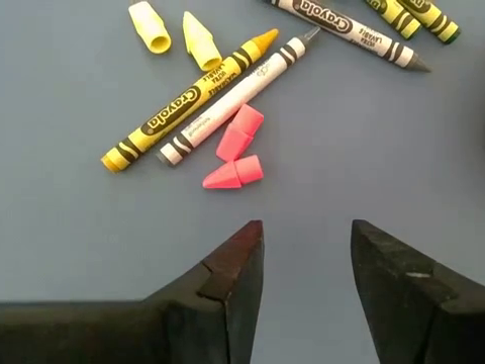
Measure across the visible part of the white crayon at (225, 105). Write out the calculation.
True size ≈ 9.1 cm
Endpoints: (163, 160), (316, 27)
Size in pixels = sqrt((316 - 163)^2 + (160 - 27)^2) = 203 px
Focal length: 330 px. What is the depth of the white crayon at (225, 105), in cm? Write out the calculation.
Distance = focal length * true size / size in pixels = 330 * 9.1 / 203 = 14.8 cm
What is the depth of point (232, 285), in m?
0.06
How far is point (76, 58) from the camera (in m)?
0.14
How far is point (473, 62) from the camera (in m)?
0.16
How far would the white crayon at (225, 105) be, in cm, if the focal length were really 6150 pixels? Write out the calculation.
Distance = focal length * true size / size in pixels = 6150 * 9.1 / 203 = 275.7 cm
